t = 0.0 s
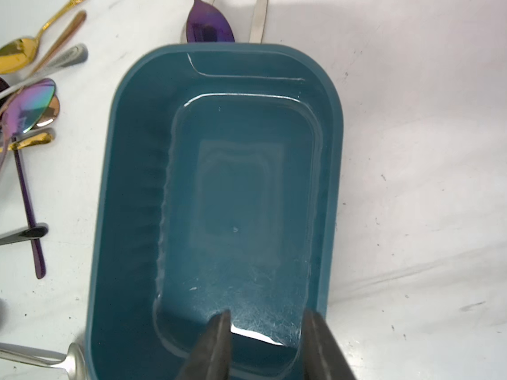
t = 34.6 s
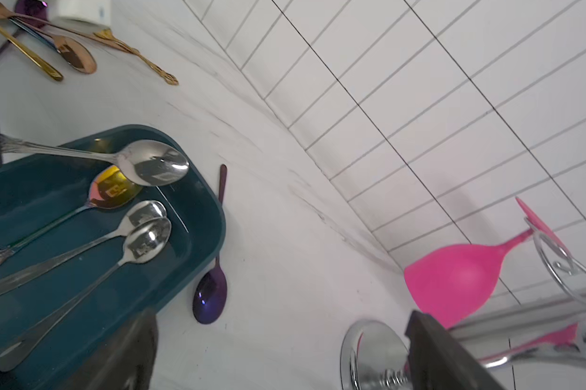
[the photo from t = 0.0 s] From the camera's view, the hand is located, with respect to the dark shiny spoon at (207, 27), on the right.
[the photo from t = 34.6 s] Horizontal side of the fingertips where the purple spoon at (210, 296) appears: left
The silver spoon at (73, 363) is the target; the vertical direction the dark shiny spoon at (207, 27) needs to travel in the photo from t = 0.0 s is down.
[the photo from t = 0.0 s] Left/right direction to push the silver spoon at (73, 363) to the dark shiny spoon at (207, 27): right.
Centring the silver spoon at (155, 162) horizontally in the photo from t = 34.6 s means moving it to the right.
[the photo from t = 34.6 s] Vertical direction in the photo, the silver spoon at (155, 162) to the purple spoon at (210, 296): down.
